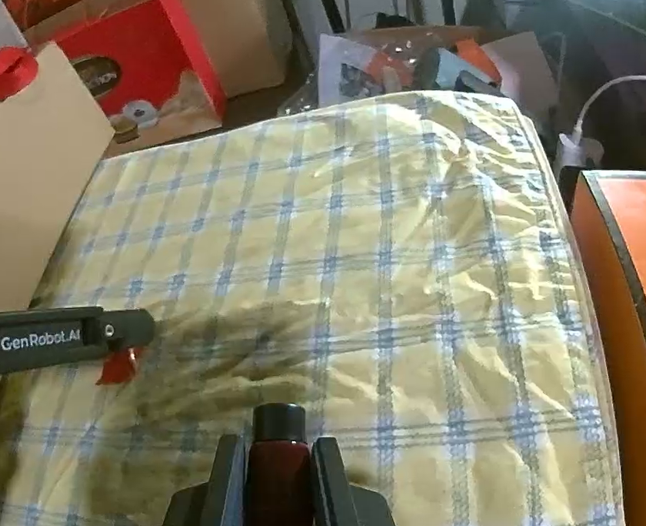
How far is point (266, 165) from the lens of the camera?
0.313 meters

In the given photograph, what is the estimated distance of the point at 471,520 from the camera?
152 mm

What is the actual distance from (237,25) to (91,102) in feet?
1.238

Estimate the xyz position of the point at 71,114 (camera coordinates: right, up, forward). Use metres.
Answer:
(-0.202, 0.130, 0.340)

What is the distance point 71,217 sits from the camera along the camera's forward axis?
1.100ft

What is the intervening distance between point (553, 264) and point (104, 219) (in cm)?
29.5

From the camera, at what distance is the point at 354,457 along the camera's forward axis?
0.180 m

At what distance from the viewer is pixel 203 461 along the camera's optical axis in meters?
0.191

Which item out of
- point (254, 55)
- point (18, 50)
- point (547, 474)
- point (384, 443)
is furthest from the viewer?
point (254, 55)

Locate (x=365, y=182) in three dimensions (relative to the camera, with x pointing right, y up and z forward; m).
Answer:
(0.026, 0.049, 0.281)

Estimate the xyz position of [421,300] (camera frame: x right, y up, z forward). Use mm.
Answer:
(47, -17, 220)

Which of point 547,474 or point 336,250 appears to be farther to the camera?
point 336,250

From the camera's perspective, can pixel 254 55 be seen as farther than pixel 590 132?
Yes

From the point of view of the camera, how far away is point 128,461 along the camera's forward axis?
196 millimetres

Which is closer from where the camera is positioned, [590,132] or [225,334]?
[225,334]

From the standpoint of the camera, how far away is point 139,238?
298 mm

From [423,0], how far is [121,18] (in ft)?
2.278

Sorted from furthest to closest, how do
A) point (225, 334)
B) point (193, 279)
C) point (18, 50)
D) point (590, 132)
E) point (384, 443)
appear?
point (590, 132)
point (18, 50)
point (193, 279)
point (225, 334)
point (384, 443)

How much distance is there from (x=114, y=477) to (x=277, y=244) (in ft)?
0.494

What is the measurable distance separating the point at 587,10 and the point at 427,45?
0.271 meters

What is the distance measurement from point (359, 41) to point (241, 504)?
2.339 ft

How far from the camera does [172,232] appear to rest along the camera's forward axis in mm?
292

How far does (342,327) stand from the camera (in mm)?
220
